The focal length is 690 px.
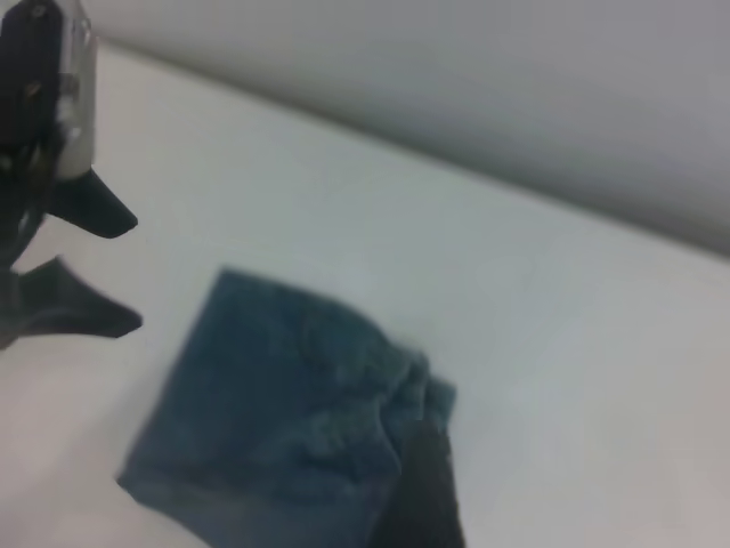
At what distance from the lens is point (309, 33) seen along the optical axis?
2.530ft

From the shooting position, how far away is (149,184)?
82.1cm

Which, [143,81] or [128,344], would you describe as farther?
[143,81]

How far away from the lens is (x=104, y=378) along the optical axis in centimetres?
71.1

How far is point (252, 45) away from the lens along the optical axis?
83.2 cm

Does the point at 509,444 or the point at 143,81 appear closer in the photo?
the point at 509,444

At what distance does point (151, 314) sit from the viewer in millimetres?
737

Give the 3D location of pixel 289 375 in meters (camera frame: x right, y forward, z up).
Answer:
(-0.068, 0.684, -0.094)

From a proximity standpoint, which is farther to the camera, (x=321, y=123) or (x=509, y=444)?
(x=321, y=123)

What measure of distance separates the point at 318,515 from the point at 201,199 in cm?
38.0

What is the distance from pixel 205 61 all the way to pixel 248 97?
8.4cm

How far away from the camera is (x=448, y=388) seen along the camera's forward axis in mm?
652

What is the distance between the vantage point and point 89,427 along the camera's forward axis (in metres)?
0.69

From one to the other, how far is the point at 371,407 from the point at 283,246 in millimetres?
208

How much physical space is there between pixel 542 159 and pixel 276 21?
33.5 centimetres

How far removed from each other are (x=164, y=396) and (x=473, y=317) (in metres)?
0.31

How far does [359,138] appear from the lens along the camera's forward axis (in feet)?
2.67

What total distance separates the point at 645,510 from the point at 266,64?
2.084 feet

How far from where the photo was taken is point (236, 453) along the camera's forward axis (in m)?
0.65

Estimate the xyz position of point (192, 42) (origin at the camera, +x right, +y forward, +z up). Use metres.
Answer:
(-0.210, 0.881, 0.299)

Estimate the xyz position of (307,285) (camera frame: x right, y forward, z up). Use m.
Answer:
(-0.054, 0.726, -0.006)
